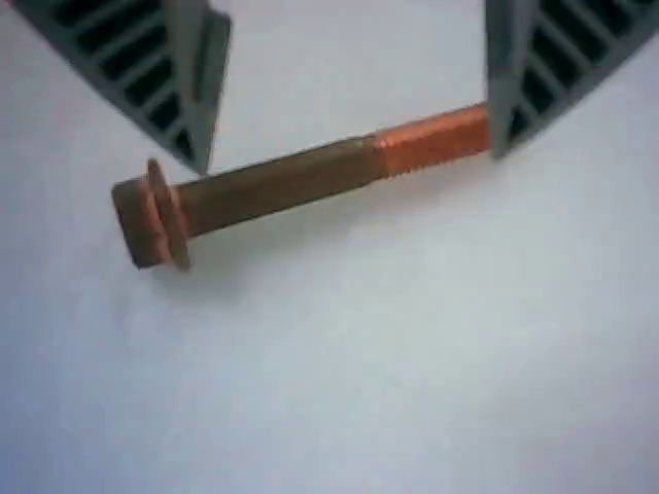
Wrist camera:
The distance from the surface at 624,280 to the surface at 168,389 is 209mm.
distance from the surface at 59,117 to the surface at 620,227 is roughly 220mm
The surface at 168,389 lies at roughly 222mm from the camera.
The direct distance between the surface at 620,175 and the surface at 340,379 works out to 145mm.
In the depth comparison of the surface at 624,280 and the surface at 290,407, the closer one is the surface at 624,280.
